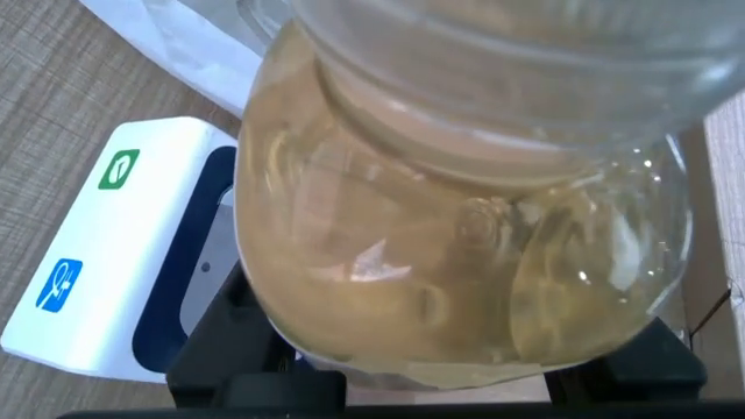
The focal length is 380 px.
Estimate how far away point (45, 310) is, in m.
0.11
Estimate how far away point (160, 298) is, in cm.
11.5
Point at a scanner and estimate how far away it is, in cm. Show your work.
Position in the image: (128, 262)
Opposite edges: (76, 373), (212, 126)
Apparent span = √((212 - 76)² + (373 - 126)²) = 282 px
Actual span ≈ 8.4 cm
Distance from the camera = focal length · actual span / apparent span = 380 · 8.4 / 282 = 11.3 cm
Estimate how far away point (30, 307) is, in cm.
11.6
